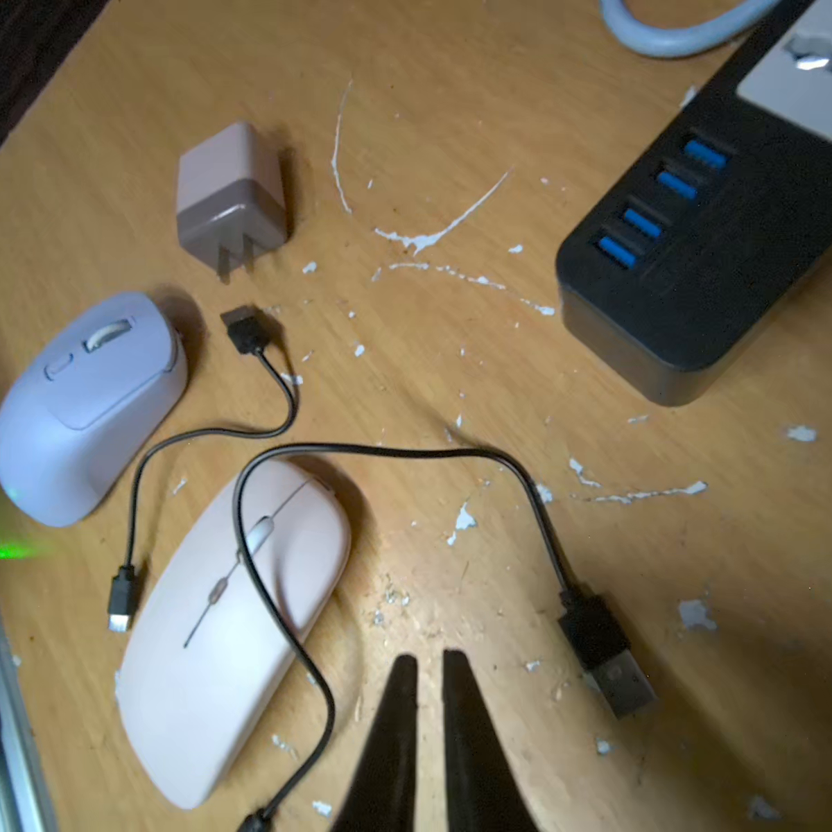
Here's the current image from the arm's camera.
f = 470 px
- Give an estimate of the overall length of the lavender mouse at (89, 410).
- Maybe 4.0 in.
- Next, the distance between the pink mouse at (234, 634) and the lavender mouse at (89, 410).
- About 4.3 in, straight-line.
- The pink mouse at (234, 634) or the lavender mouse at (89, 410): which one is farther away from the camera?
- The more distant is the lavender mouse.
